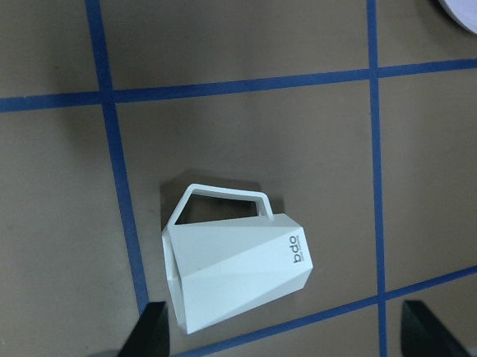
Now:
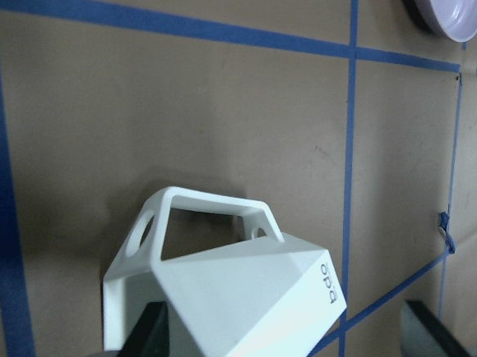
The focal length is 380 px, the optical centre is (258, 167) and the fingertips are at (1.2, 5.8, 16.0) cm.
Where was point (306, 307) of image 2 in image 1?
[265, 261]
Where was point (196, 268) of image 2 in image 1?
[193, 230]
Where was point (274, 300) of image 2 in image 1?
[237, 253]
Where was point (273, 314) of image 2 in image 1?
[233, 260]
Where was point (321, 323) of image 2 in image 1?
[283, 274]
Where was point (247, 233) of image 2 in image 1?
[258, 213]
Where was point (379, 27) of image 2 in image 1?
[406, 45]
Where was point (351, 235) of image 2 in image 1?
[385, 221]
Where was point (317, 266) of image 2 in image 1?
[286, 237]
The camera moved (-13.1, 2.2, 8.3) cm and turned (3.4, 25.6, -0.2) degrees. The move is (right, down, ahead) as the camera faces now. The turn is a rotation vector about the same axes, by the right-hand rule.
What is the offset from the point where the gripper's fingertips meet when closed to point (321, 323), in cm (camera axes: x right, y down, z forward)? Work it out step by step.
Match in image 1: (283, 274)
Lens distortion: small
Corrected for the turn = (283, 274) rotated by (-3.4, -25.6, 0.2) degrees = (104, 308)
Shift in x = 104 - 321 = -217 px
Pixels from centre = 104 - 258 = -154 px
Depth = (focal length * move right - pixels from centre * move ahead) / shift = (380 * (-13.1) - (-154) * 8.3) / (-217) = (-4978 - (-1278.2)) / (-217) = -3699.8 / (-217) = 17.0 cm
Right of the camera = (x - centre x) * depth / focal length = (321 - 258) * 17.0 / 380 = 2.8 cm
Down from the camera = (y - centre y) * depth / focal length = (323 - 167) * 17.0 / 380 = 7.0 cm
From the fingertips = (right, down, depth) - fingertips = (2.8, 7.0, 17.0) - (1.2, 5.8, 16.0) = (1.6, 1.2, 1.0) cm
If I closed now, would that point be between the fingertips? maybe
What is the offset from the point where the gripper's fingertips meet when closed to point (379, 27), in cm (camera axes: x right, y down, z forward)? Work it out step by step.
Match in image 1: (406, 45)
Lens distortion: small
Corrected for the turn = (406, 45) rotated by (-3.4, -25.6, 0.2) degrees = (229, 77)
Shift in x = 229 - 379 = -150 px
Pixels from centre = 229 - 258 = -29 px
Depth = (focal length * move right - pixels from centre * move ahead) / shift = (380 * (-13.1) - (-29) * 8.3) / (-150) = (-4978 - (-240.7)) / (-150) = -4737.3 / (-150) = 31.6 cm
Right of the camera = (x - centre x) * depth / focal length = (379 - 258) * 31.6 / 380 = 10.1 cm
Down from the camera = (y - centre y) * depth / focal length = (27 - 167) * 31.6 / 380 = -11.6 cm
From the fingertips = (right, down, depth) - fingertips = (10.1, -11.6, 31.6) - (1.2, 5.8, 16.0) = (8.9, -17.4, 15.6) cm
If I closed now, would that point be between the fingertips? no
